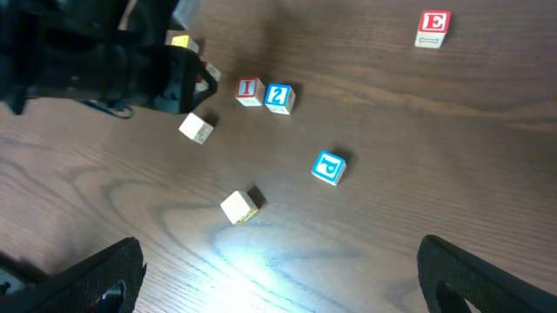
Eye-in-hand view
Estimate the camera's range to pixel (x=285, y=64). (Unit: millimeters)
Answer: I'd estimate 408 millimeters.
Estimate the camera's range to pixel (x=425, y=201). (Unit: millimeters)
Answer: I'd estimate 315 millimeters.
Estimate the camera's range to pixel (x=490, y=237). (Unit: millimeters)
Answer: I'd estimate 289 millimeters.
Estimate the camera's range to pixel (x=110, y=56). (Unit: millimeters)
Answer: I'd estimate 220 millimeters.
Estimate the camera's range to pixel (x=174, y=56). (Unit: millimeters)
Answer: I'd estimate 273 millimeters.
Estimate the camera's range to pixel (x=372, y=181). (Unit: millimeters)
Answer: I'd estimate 337 millimeters.
